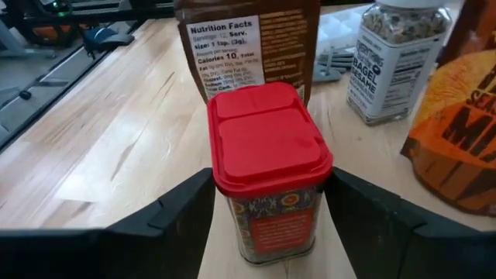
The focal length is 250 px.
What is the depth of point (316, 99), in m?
0.247
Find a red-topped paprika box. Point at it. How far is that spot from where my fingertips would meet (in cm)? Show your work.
Where the fingertips would meet: at (271, 180), depth ≈ 10.9 cm
Red-topped paprika box: at (266, 167), depth ≈ 8.8 cm
Forward = object depth - fingertip depth = 8.8 - 10.9 = -2.1 cm
Right of the fingertips ≈ -0.4 cm
Down from the fingertips ≈ -0.8 cm
Total distance = sqrt(forward^2 + right^2 + down^2) = sqrt((-2.1)^2 + (-0.4)^2 + (-0.8)^2) = 2.3 cm
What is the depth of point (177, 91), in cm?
28.9
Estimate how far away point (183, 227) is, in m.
0.068
